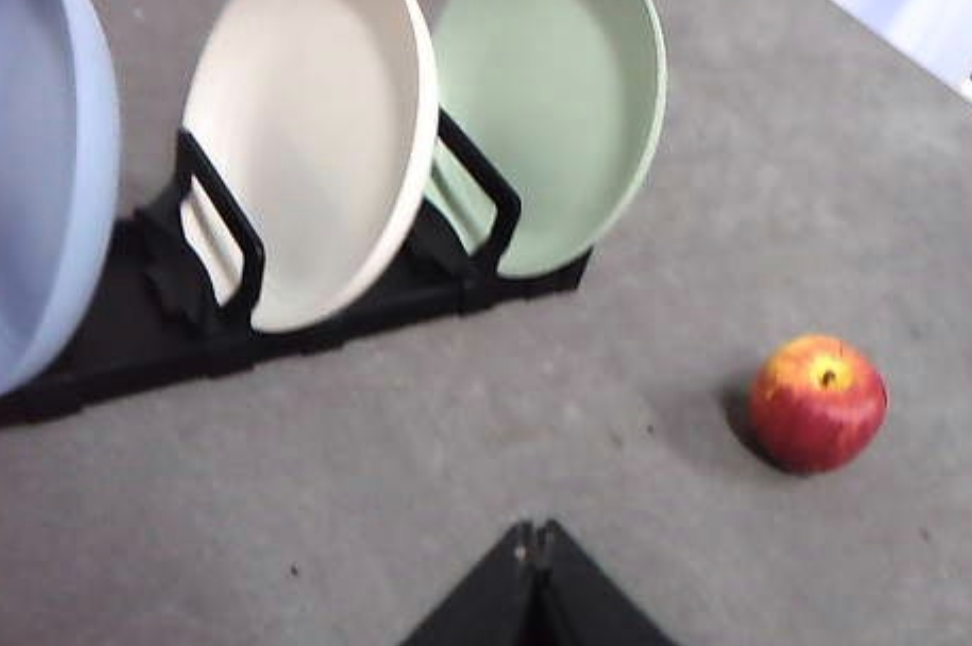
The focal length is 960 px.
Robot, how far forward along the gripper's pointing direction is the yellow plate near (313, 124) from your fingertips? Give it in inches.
Approximately 16.9 inches.
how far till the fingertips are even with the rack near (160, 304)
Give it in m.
0.387 metres along the approach axis.
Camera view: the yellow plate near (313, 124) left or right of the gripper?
Left, that's it.
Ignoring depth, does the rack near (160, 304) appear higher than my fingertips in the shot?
Yes.
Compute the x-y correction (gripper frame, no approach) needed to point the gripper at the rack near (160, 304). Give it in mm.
It's 200 millimetres to the left and 82 millimetres down.
